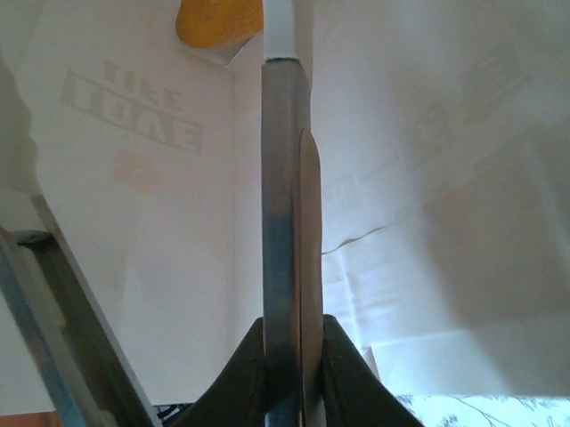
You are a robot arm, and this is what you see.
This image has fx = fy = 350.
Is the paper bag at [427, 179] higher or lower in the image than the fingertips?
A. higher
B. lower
A

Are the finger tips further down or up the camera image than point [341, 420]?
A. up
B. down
A

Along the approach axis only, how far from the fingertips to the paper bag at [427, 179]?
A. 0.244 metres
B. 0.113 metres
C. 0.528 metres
B

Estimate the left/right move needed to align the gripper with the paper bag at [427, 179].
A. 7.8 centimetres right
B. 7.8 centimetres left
A

